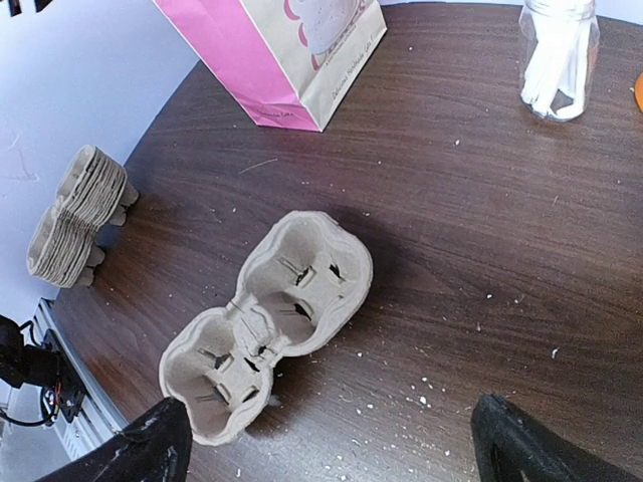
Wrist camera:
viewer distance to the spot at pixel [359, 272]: 243 mm
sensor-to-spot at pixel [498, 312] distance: 226 mm
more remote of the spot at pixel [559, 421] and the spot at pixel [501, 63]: the spot at pixel [501, 63]
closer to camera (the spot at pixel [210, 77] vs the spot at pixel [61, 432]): the spot at pixel [61, 432]
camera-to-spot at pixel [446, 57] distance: 359 mm
